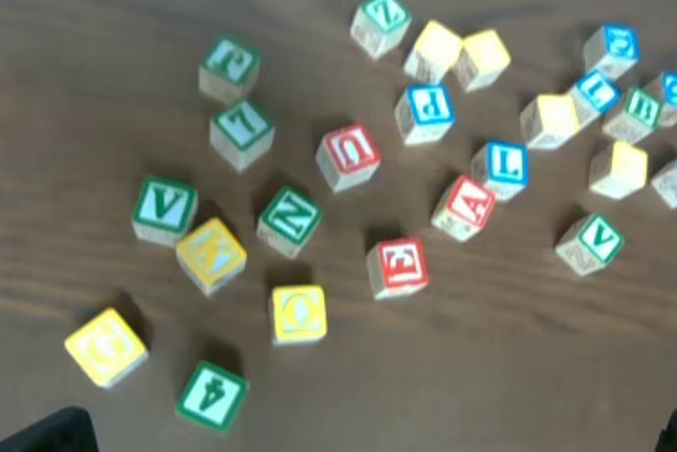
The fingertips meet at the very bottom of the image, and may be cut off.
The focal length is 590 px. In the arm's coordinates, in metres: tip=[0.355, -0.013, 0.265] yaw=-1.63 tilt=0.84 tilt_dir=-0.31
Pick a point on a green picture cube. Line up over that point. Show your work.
Green picture cube: at (211, 402)
Going straight down, the gripper lands at: (242, 443)
Offset right in the image ≈ -0.020 m
Offset up in the image ≈ 0.020 m
Image right, in the arm's axes = (cos(yaw), sin(yaw)) = (cos(-1.63), sin(-1.63)) = (-0.059, -0.998)
Image up, in the arm's axes = (-sin(yaw), cos(yaw)) = (0.998, -0.059)
Move = offset right × image right + offset up × image up = -0.020 × (-0.059, -0.998) + 0.020 × (0.998, -0.059) = (0.021, 0.019) m
Target = tip + move = (0.355, -0.013) + (0.021, 0.019) = (0.376, 0.006) m
Distance to move = √(0.021² + 0.019²) = 0.028 m
Already lined up (within 0.02 m)? 0.028 ≥ 0.02, so no
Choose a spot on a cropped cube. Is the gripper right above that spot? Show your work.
Cropped cube: at (227, 78)
Going straight down, the gripper lands at: (242, 443)
Offset right in the image ≈ -0.031 m
Offset up in the image ≈ 0.221 m
Image right, in the arm's axes = (cos(yaw), sin(yaw)) = (cos(-1.63), sin(-1.63)) = (-0.059, -0.998)
Image up, in the arm's axes = (-sin(yaw), cos(yaw)) = (0.998, -0.059)
Move = offset right × image right + offset up × image up = -0.031 × (-0.059, -0.998) + 0.221 × (0.998, -0.059) = (0.222, 0.018) m
Target = tip + move = (0.355, -0.013) + (0.222, 0.018) = (0.577, 0.005) m
Distance to move = √(0.222² + 0.018²) = 0.223 m
Lined up (within 0.02 m)? 0.223 ≥ 0.02, so no
